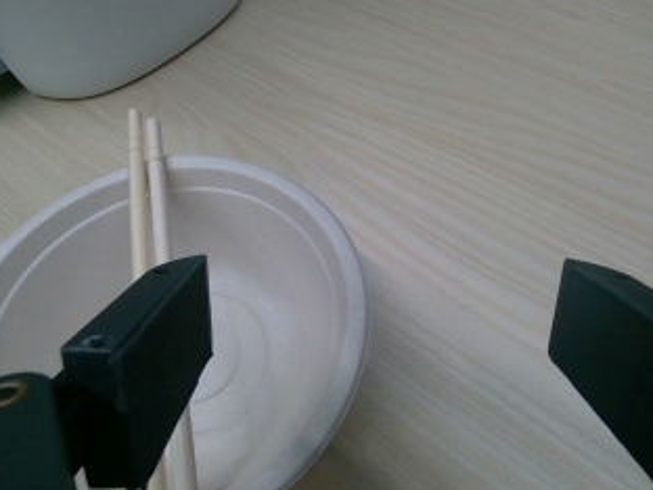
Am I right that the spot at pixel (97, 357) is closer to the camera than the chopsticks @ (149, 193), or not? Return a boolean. True
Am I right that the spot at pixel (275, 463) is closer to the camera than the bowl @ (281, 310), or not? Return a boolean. True
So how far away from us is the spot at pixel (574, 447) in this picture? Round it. 16 cm
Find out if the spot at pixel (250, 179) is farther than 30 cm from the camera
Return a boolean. False
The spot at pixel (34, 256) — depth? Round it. 16 cm
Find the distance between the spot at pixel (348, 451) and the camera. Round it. 16 cm
